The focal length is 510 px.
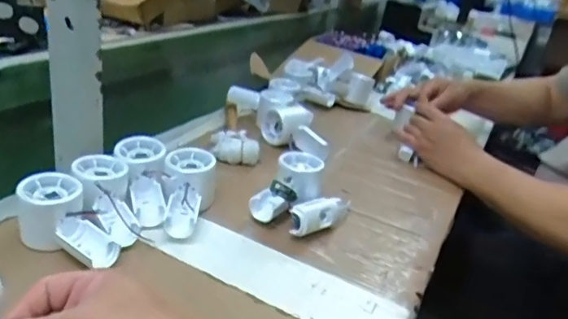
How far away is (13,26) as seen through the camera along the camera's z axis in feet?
3.56

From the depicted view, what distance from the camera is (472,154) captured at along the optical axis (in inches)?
30.20

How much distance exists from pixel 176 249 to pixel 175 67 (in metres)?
1.00

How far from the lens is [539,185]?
70.2 centimetres

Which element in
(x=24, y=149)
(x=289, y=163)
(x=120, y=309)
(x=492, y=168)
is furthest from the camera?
(x=24, y=149)

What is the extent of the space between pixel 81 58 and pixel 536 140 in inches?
76.33

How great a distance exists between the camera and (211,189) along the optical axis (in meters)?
0.59

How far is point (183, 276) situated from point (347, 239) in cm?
20.1

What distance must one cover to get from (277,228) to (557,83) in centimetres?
71.5

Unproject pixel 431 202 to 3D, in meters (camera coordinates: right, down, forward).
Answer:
(0.212, 0.061, 0.731)

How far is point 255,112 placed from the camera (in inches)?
35.00

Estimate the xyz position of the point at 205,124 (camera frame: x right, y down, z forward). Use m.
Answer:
(-0.138, -0.062, 0.895)

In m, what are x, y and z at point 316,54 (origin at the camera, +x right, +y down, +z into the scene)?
(0.077, -0.252, 1.229)

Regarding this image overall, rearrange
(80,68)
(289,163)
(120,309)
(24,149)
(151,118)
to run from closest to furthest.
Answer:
(120,309) < (80,68) < (289,163) < (24,149) < (151,118)

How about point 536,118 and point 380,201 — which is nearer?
point 380,201

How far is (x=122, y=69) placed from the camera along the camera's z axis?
1423mm

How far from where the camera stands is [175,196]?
574 mm

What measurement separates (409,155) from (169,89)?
864 millimetres

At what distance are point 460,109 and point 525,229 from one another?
36.3cm

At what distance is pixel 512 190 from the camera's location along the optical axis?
0.69 metres

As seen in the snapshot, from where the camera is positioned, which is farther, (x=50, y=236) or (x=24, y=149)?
(x=24, y=149)

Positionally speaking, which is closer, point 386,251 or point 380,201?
point 386,251

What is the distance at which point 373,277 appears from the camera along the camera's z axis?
1.773 feet
